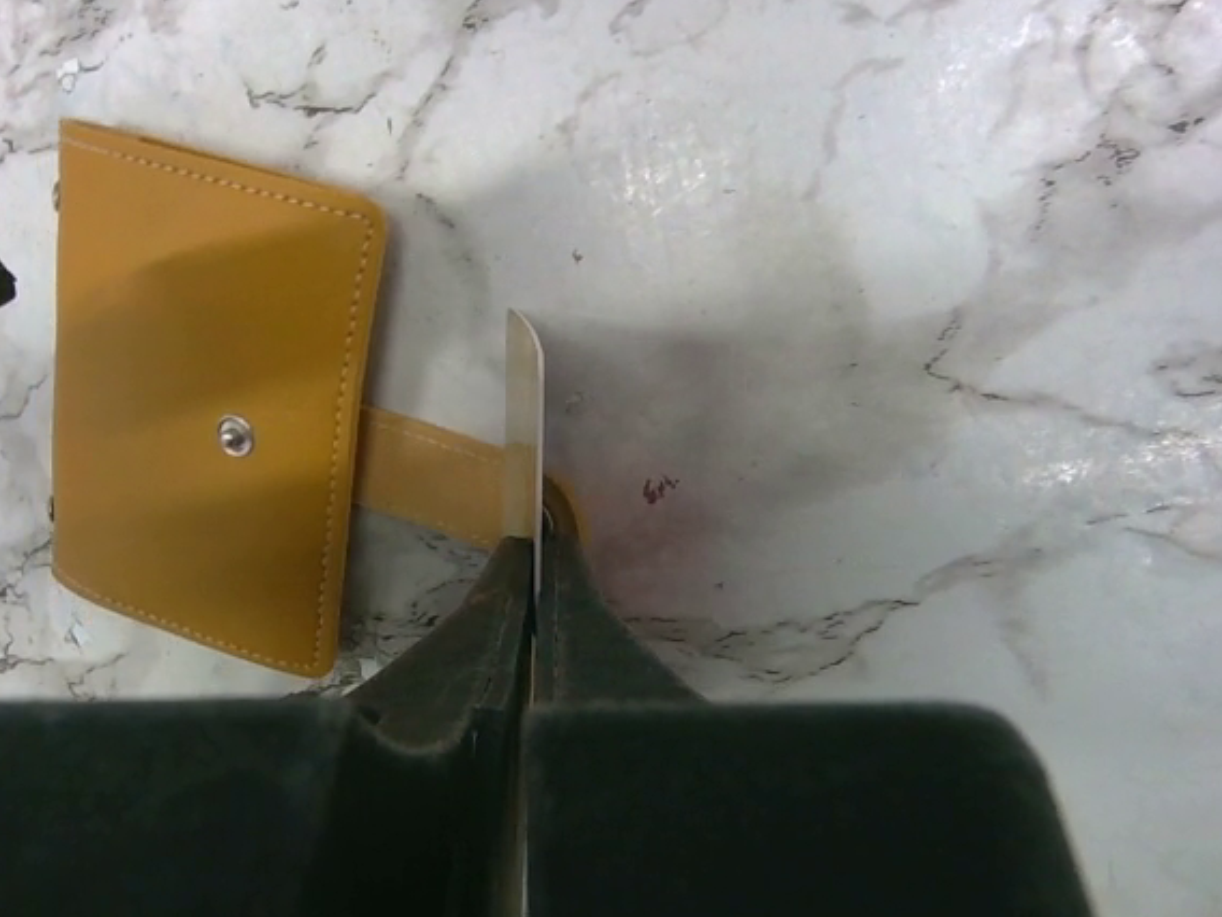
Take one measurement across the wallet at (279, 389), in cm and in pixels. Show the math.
Physical size ≈ 10.5 cm
Opposite edges: (272, 665), (285, 174)
Size in pixels = √((285 - 272)² + (665 - 174)²) = 491 px
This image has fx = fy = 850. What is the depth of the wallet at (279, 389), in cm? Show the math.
Depth = focal length · physical size / size in pixels = 850 · 10.5 / 491 = 18.2 cm
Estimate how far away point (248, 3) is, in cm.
16.2
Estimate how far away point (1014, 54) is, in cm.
12.0
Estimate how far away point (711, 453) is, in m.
0.150
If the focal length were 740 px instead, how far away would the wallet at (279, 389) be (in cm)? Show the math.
Depth = focal length · physical size / size in pixels = 740 · 10.5 / 491 = 15.8 cm
